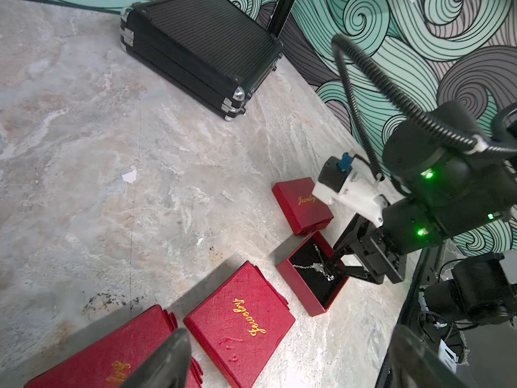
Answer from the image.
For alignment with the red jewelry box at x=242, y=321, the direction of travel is left.
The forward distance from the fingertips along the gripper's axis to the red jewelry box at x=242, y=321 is 0.10 m.
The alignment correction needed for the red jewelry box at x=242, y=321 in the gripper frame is 0.05 m left and 0.12 m down.
